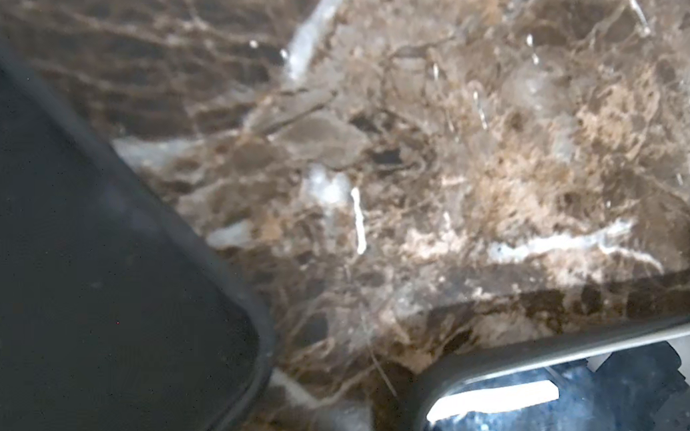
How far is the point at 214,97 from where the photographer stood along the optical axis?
0.09 metres

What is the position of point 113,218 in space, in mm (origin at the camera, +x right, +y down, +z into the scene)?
(-36, 1, 81)

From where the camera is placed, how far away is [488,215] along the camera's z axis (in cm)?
10.1

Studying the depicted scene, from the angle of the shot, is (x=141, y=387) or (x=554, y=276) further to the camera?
(x=554, y=276)

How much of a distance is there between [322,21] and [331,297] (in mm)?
50

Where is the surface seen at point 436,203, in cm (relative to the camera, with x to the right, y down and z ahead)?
(2.1, -0.2, 9.8)

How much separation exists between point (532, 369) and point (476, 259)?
0.03m

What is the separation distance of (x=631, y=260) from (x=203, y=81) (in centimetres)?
11.2

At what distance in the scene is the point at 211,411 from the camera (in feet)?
0.28

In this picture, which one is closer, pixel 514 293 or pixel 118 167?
pixel 118 167

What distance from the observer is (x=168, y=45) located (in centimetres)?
8.6

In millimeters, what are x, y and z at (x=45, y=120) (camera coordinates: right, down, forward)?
(-43, -13, 79)

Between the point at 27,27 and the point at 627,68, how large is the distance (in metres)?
0.13

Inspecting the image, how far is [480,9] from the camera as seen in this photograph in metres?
0.10

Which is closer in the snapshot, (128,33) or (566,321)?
(128,33)

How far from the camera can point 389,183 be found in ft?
0.31

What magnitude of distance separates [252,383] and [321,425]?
2.1cm

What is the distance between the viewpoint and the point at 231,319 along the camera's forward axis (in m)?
0.09

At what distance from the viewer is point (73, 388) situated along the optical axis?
3.13 inches

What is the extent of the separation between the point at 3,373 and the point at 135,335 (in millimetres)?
17

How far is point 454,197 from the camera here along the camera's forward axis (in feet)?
0.32
